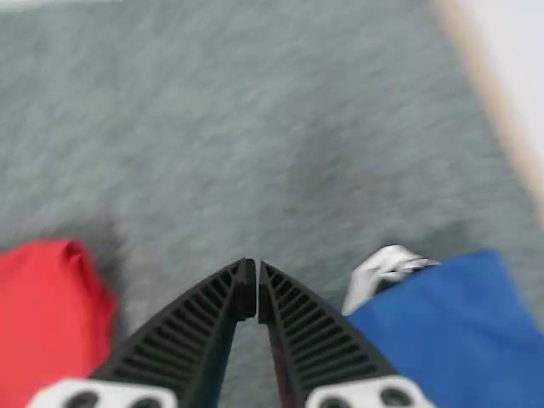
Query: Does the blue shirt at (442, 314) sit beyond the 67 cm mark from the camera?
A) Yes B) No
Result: B
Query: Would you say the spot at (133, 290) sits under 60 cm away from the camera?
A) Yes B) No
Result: A
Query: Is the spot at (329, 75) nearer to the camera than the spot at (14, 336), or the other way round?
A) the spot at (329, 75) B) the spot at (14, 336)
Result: B
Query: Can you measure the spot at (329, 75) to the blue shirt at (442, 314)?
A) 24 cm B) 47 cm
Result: A
